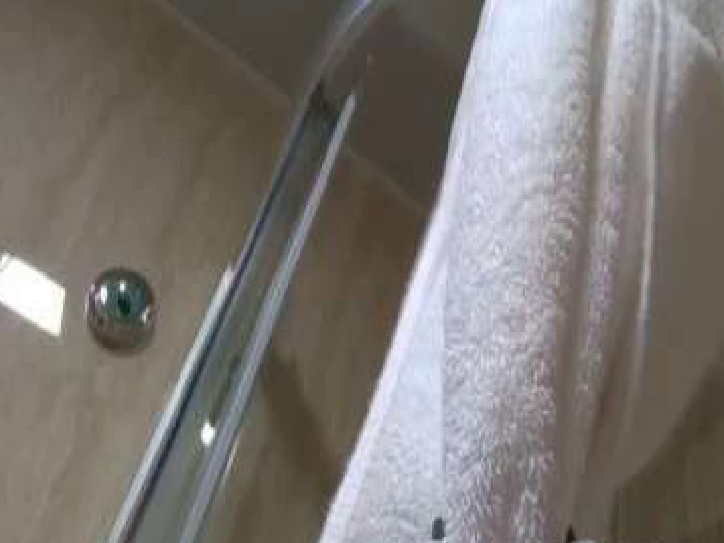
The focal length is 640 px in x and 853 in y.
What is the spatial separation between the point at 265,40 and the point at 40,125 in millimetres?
370

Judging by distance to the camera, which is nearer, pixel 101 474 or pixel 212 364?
pixel 212 364

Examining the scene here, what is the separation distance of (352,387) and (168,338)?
30.8 cm

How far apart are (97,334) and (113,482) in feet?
0.524

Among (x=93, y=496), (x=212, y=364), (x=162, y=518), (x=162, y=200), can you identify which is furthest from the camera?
(x=162, y=200)

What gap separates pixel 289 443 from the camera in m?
1.055

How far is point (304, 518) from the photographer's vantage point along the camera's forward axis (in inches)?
40.05

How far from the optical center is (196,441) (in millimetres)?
533

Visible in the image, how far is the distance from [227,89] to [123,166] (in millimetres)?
232

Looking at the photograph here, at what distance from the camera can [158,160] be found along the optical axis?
1.115m

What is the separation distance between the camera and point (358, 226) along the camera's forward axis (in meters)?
1.288

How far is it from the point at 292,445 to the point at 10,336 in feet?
1.310

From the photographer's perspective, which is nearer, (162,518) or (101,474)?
(162,518)

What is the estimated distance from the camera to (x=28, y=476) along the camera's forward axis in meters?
0.887

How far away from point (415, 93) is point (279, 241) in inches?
24.31

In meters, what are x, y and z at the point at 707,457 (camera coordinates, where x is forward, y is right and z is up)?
(1.094, 0.647, -0.258)

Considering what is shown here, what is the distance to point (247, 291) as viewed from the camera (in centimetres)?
62.1

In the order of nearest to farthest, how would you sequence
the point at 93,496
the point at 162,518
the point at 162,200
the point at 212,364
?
the point at 162,518 → the point at 212,364 → the point at 93,496 → the point at 162,200

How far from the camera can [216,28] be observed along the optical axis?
122.9 cm

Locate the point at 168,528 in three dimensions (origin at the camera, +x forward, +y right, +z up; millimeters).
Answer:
(498, -140, -144)

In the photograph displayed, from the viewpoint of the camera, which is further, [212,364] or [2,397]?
[2,397]

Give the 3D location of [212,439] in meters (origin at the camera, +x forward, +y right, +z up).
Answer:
(0.524, -0.114, -0.099)

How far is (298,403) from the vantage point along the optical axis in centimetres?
108.9
